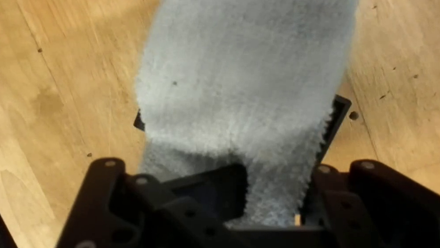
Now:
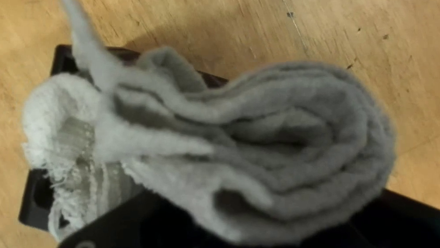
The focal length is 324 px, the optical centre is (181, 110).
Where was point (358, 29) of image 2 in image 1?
[393, 68]
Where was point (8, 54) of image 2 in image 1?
[128, 64]
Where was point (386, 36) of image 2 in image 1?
[416, 76]
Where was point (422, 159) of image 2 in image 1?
[434, 174]
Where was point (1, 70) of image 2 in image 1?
[121, 74]
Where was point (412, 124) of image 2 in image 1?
[430, 146]
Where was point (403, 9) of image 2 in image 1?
[433, 56]
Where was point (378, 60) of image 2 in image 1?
[407, 93]
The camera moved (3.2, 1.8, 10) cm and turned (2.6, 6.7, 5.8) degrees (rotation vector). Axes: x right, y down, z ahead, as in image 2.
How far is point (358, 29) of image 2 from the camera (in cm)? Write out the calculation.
Match in image 1: (393, 68)
Lens distortion: small
Without the rotation = (393, 68) rotated by (-2.6, -6.7, -5.8) degrees = (337, 67)
Shift in y = 67 - 29 = 38 px
Pixels from centre = 67 - 110 = -43 px
Depth = (focal length * move down - pixels from centre * move ahead) / shift = (324 * 1.8 - (-43) * 10) / 38 = (583.2 - (-430)) / 38 = 1013.2 / 38 = 26.7 cm
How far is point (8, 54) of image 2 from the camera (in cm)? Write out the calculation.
Match in image 1: (128, 64)
Lens distortion: small
Without the rotation = (128, 64) rotated by (-2.6, -6.7, -5.8) degrees = (85, 86)
Shift in x = 85 - 8 = 77 px
Pixels from centre = 85 - 181 = -96 px
Depth = (focal length * move right - pixels from centre * move ahead) / shift = (324 * 3.2 - (-96) * 10) / 77 = (1036.8 - (-960)) / 77 = 1996.8 / 77 = 25.9 cm
